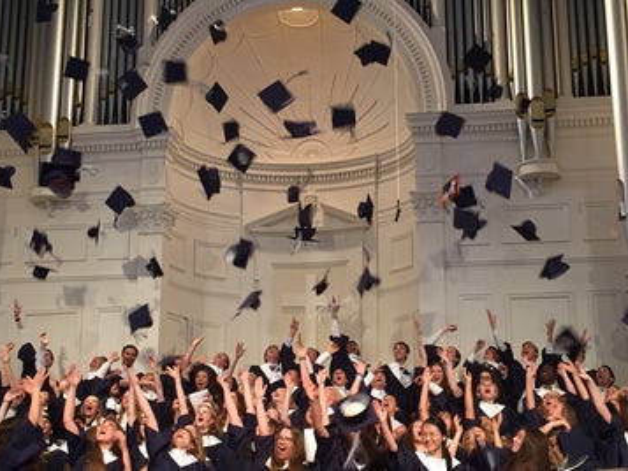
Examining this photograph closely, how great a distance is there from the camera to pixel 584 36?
9.47 meters

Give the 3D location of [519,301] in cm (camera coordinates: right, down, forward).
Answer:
(173, 55, 927)

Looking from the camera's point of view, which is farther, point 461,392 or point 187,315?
point 187,315

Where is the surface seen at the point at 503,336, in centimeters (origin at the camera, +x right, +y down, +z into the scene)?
(158, 84, 921)

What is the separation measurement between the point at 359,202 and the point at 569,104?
2.22m

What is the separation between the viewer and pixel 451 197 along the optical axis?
9.22 metres

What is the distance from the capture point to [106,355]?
9611 mm

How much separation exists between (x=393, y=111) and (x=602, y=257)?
8.41 feet

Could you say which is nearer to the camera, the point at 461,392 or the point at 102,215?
the point at 461,392

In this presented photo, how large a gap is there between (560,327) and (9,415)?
14.5 feet

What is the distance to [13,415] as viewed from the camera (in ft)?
23.6

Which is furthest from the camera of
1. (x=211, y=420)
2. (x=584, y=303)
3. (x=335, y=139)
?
(x=335, y=139)

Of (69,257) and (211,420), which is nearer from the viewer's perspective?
(211,420)

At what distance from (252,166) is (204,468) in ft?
17.2

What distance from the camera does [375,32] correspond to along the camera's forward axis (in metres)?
10.2

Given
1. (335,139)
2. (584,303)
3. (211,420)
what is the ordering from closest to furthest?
(211,420)
(584,303)
(335,139)

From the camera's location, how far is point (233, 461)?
6166 mm

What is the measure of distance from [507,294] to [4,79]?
16.3 feet

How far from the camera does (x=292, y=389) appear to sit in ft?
21.8

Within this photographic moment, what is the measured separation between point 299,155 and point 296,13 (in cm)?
139

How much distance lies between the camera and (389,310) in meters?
9.95

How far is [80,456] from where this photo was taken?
6.41 metres

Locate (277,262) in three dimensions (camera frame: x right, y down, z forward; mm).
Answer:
(-352, 261, 10622)
